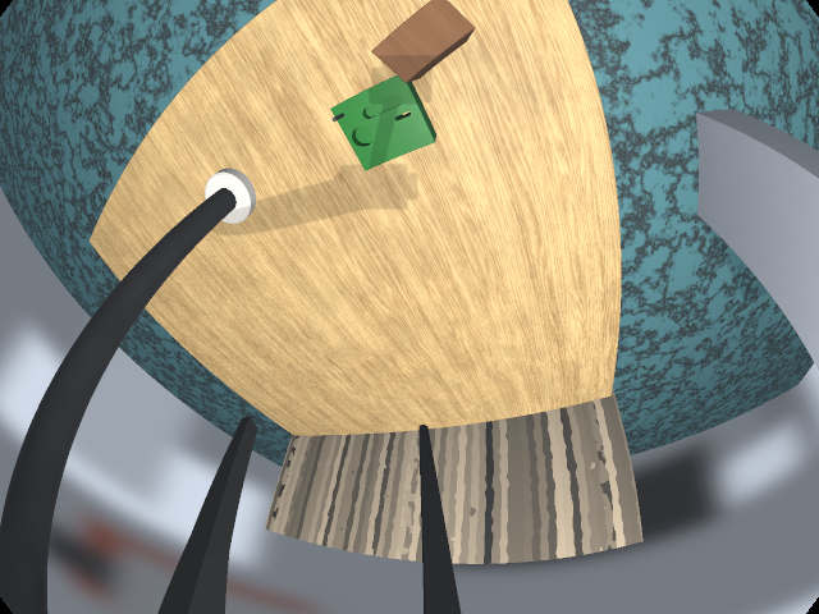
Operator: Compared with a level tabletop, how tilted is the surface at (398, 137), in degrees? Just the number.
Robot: 0
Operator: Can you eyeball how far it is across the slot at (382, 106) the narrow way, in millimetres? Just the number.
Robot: 13
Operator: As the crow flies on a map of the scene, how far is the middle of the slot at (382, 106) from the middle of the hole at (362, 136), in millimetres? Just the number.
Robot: 42
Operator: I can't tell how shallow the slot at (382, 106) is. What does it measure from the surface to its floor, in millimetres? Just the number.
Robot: 14
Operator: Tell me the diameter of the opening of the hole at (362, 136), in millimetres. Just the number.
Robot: 24
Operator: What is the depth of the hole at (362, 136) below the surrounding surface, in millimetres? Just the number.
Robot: 15
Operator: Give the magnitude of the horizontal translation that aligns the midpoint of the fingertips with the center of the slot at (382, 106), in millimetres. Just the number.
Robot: 75
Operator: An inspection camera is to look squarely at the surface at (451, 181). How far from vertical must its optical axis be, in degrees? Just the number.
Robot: 0
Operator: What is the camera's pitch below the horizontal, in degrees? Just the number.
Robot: 46
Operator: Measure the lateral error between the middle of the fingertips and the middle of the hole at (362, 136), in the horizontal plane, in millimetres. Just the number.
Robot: 66
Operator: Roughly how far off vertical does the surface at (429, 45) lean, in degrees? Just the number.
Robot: 90
